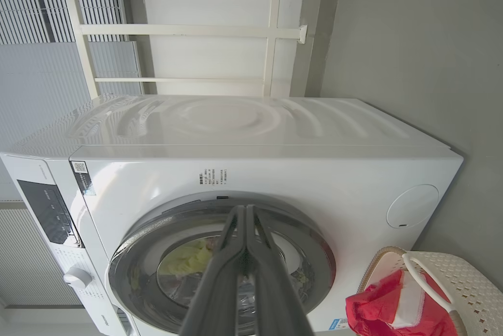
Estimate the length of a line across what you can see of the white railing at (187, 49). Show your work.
True size: about 76.0 cm
Endpoints: (77, 49), (274, 49)
Size in the image = 274 - 77 = 197 px
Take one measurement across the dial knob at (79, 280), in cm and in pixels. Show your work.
True size: about 4.9 cm
Endpoints: (68, 270), (86, 286)
Size in the image = sqrt((86 - 68)^2 + (286 - 270)^2) = 24 px
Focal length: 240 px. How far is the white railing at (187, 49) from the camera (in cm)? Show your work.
Distance from the camera = focal length * true size / size in the image = 240 * 76.0 / 197 = 92.6 cm
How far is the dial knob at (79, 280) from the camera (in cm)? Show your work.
Distance from the camera = focal length * true size / size in the image = 240 * 4.9 / 24 = 49.0 cm
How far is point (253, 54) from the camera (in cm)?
104.3
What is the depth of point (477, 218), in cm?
38.8
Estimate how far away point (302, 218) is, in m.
0.394
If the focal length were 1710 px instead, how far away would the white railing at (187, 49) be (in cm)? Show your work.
Distance from the camera = focal length * true size / size in the image = 1710 * 76.0 / 197 = 659.7 cm
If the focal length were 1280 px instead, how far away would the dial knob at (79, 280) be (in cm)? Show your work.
Distance from the camera = focal length * true size / size in the image = 1280 * 4.9 / 24 = 261.3 cm
